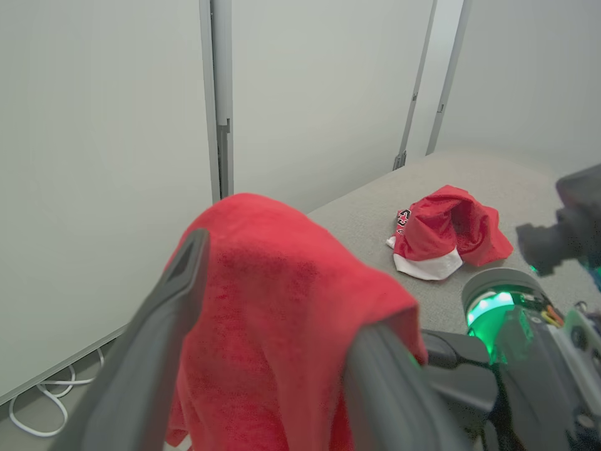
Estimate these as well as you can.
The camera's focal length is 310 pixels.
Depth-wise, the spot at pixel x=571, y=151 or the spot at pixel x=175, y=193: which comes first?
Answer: the spot at pixel x=175, y=193
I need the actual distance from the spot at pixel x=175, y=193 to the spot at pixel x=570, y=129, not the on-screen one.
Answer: ~1353 millimeters
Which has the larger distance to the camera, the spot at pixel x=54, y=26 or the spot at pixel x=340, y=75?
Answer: the spot at pixel x=340, y=75
